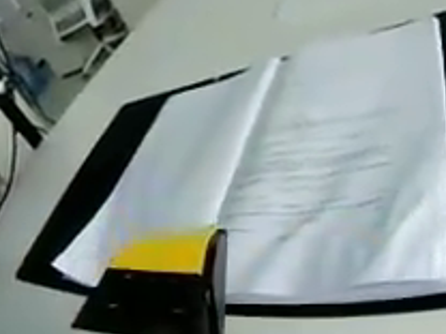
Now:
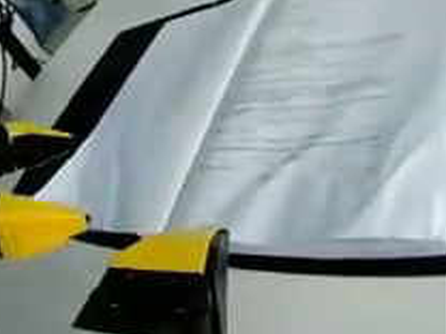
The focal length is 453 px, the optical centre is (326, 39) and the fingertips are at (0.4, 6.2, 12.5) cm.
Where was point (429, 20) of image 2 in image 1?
[421, 93]
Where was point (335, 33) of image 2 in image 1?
[336, 108]
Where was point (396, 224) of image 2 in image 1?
[403, 270]
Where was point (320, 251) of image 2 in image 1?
[336, 297]
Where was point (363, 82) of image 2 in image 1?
[366, 152]
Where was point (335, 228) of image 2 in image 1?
[348, 277]
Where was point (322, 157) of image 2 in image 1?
[334, 219]
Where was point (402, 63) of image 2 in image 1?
[400, 133]
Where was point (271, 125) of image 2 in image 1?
[284, 192]
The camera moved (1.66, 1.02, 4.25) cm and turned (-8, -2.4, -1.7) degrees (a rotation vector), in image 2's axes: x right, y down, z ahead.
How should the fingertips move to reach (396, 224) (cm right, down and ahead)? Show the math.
Same point in image 1: (403, 270)
Lens distortion: too large to triangulate
Depth by eye ≈ 20.2 cm
Right of the camera ≈ 3.4 cm
Down from the camera ≈ 8.9 cm
From the fingertips = (right, down, depth) - fingertips = (3.4, 8.9, 20.2) - (0.4, 6.2, 12.5) = (3.0, 2.7, 7.7) cm
Between the fingers? no
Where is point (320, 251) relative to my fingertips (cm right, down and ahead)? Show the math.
Same point in image 1: (336, 297)
Lens distortion: too large to triangulate
Depth by eye ≈ 21.6 cm
Right of the camera ≈ -0.3 cm
Down from the camera ≈ 11.0 cm
From the fingertips = (right, down, depth) - fingertips = (-0.3, 11.0, 21.6) - (0.4, 6.2, 12.5) = (-0.7, 4.8, 9.1) cm
Between the fingers? no
